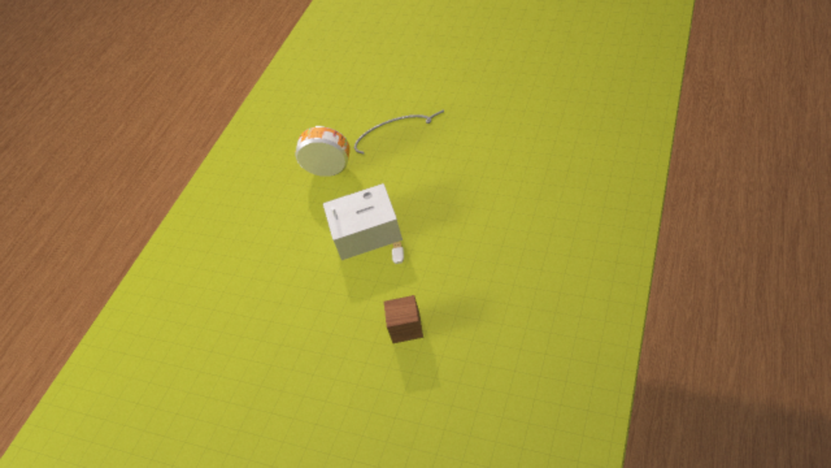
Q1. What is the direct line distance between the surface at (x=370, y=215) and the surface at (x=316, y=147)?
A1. ~0.166 m

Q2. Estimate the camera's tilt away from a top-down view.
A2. ~41 degrees

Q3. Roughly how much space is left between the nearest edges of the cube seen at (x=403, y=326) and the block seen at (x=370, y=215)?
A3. ~0.127 m

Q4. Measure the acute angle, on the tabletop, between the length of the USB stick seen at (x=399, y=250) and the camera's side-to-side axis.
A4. ~85 degrees

